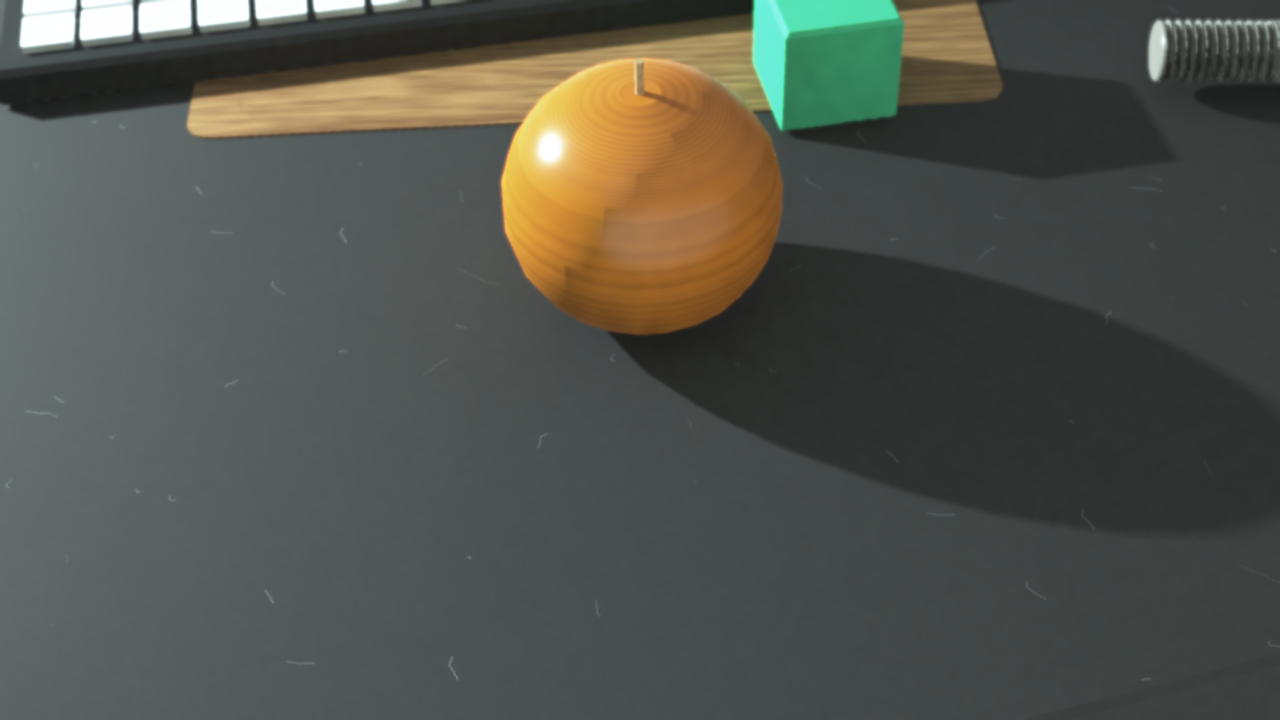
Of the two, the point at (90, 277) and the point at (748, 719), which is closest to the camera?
the point at (748, 719)
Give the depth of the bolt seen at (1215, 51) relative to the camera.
approx. 587 millimeters
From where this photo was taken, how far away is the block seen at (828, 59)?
approx. 576 millimeters
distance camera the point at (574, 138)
approx. 488 millimeters
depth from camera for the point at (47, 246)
approx. 562 millimeters
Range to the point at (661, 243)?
approx. 483 millimeters
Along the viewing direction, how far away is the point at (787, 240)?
approx. 558 millimeters
